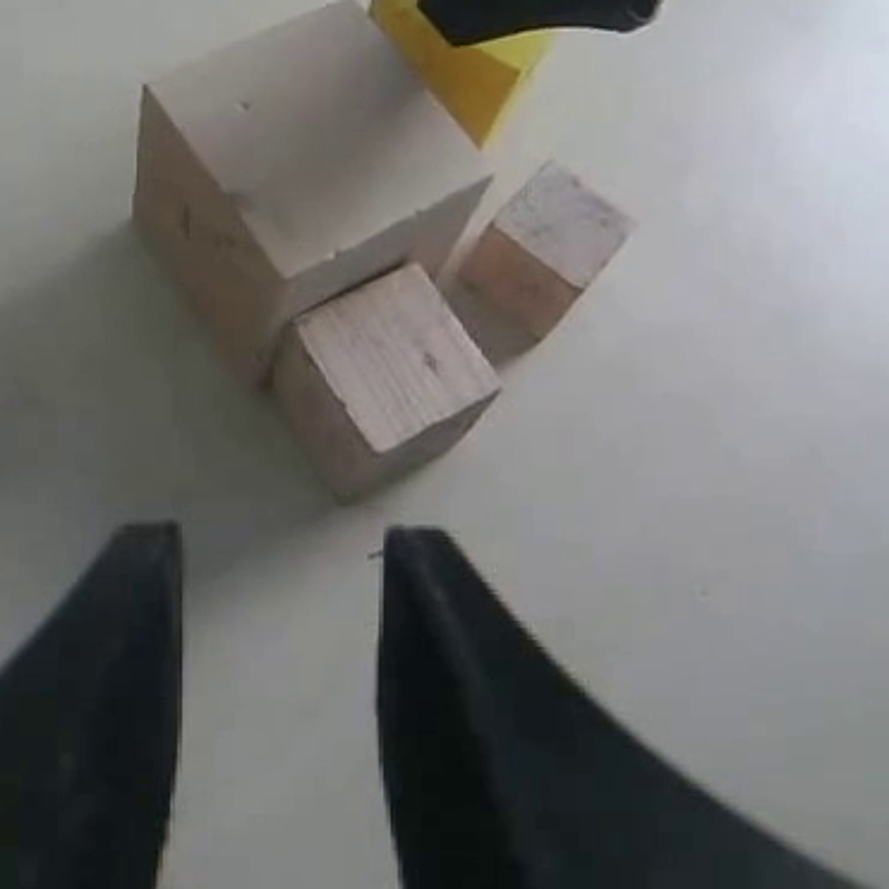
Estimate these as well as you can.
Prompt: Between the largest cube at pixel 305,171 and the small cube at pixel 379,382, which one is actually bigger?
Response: The largest cube.

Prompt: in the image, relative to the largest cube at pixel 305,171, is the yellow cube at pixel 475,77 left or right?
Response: Right.

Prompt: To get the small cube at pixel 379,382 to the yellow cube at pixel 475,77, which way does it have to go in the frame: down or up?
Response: Up.

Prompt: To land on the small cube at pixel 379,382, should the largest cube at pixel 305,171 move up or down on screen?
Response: Down.

